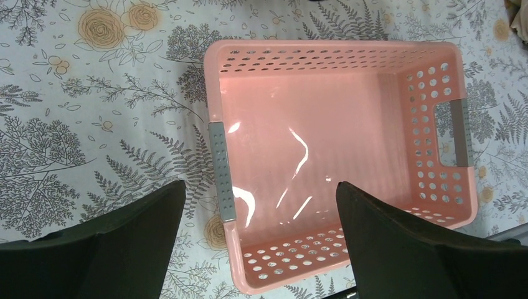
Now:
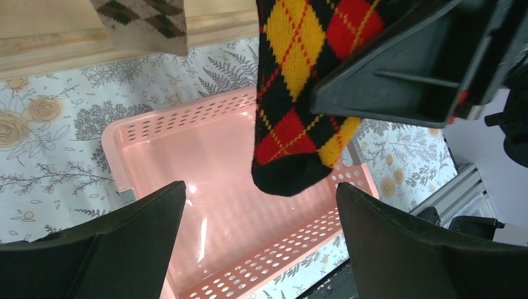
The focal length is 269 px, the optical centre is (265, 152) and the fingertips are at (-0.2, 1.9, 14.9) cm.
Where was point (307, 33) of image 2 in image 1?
out of view
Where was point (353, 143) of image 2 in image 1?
[465, 140]
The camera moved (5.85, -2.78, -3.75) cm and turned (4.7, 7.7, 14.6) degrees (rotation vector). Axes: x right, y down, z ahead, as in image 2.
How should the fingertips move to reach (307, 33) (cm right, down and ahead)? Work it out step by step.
Match in image 1: out of view, so can't triangulate
Depth ≈ 13.5 cm
Right of the camera = (x - centre x) × depth / focal length = (307 - 265) × 13.5 / 269 = 2.1 cm
Down from the camera = (y - centre y) × depth / focal length = (33 - 152) × 13.5 / 269 = -6.0 cm
Offset = (right, down, depth) - fingertips = (2.1, -6.0, 13.5) - (-0.2, 1.9, 14.9) = (2.3, -7.9, -1.4) cm
Is that point where the fingertips would close? no
